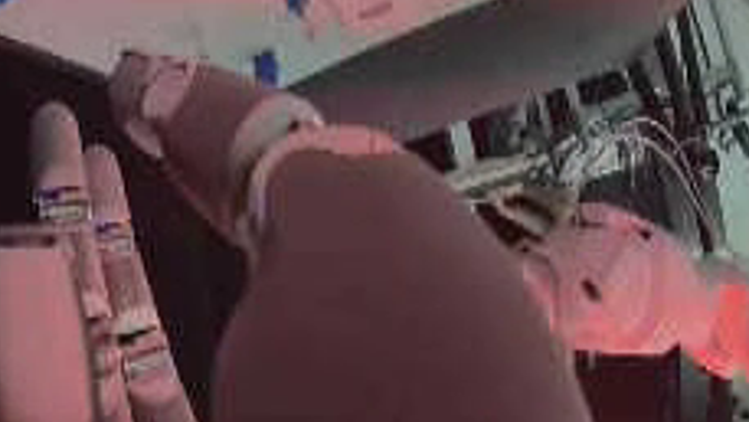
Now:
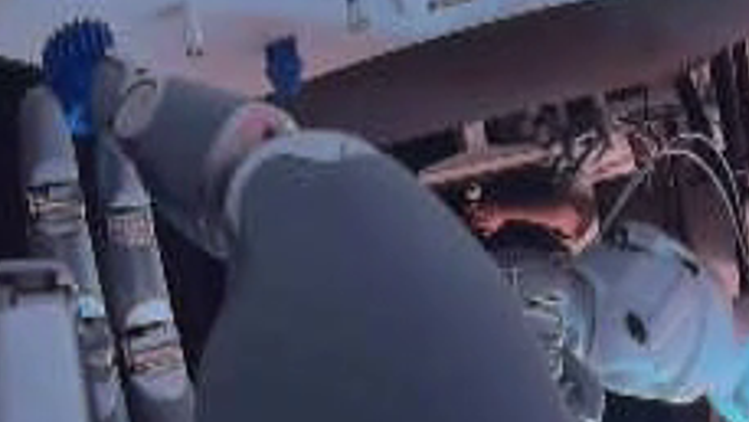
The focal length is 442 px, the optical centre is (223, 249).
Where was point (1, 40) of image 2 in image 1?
[76, 50]
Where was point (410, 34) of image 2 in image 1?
[358, 42]
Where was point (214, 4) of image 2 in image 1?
[215, 26]
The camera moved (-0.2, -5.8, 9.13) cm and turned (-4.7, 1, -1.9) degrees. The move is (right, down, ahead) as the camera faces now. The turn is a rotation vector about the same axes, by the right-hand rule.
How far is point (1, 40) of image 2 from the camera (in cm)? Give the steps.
Match in image 1: (76, 50)
Lens distortion: too large to triangulate
Depth ≈ 16.7 cm
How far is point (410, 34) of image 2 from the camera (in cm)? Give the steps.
Match in image 1: (358, 42)
Lens distortion: too large to triangulate
Depth ≈ 24.5 cm
